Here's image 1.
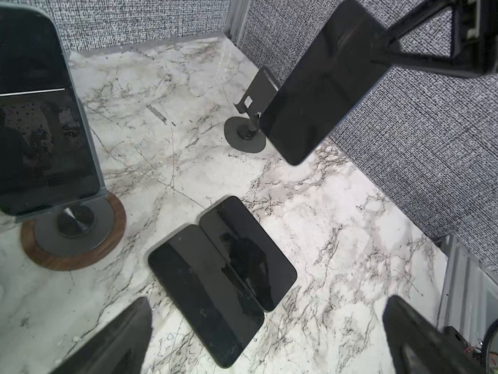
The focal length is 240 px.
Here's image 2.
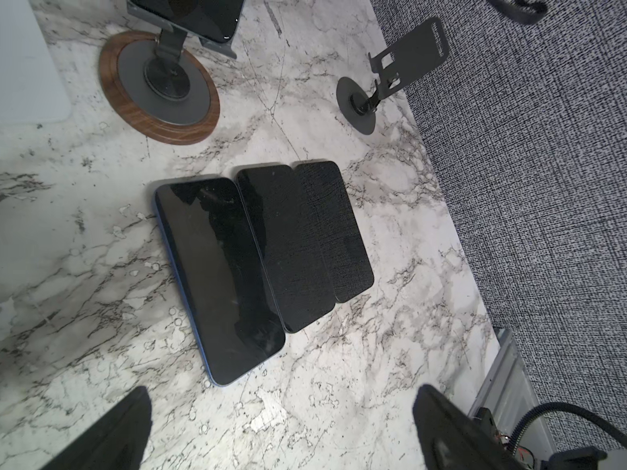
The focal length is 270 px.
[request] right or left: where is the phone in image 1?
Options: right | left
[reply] right
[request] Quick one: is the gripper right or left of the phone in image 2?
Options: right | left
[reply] right
